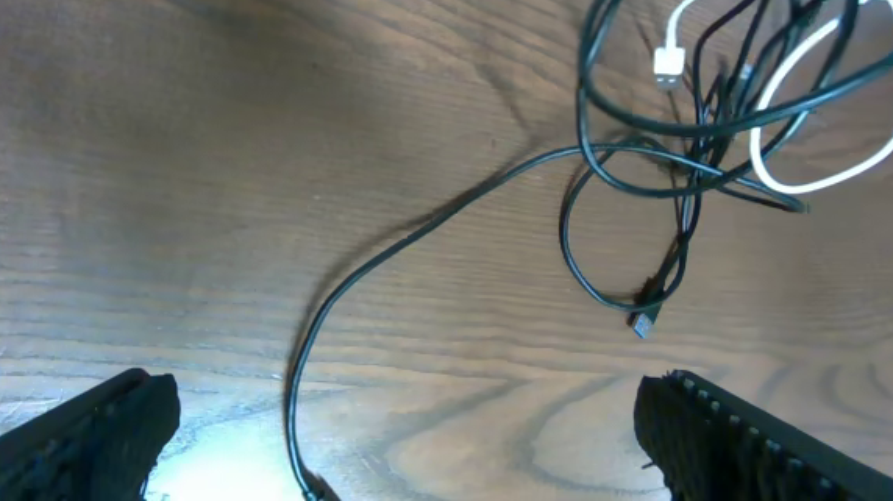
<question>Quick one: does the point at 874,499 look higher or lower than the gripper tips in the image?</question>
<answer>In the image, the point at 874,499 appears lower than the gripper tips.</answer>
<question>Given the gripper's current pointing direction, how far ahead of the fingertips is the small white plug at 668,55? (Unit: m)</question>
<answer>Around 0.326 m forward.</answer>
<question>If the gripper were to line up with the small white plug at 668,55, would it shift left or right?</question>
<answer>My answer: right.</answer>
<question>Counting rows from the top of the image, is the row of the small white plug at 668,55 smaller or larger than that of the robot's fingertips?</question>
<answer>The row number is smaller for the small white plug at 668,55.</answer>
